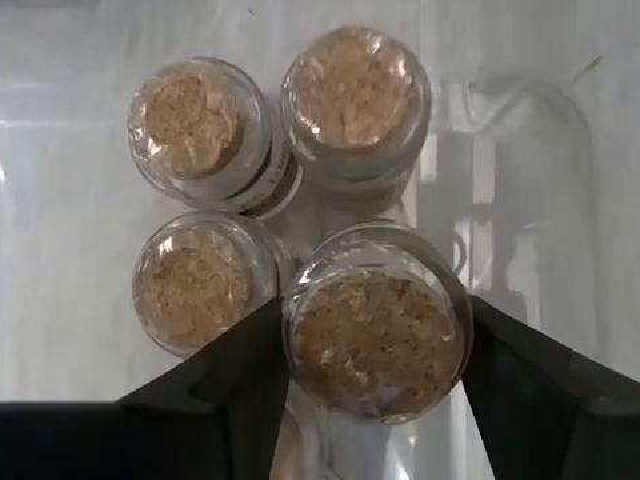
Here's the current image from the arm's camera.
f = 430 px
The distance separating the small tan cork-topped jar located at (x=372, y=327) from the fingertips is 2.8cm.
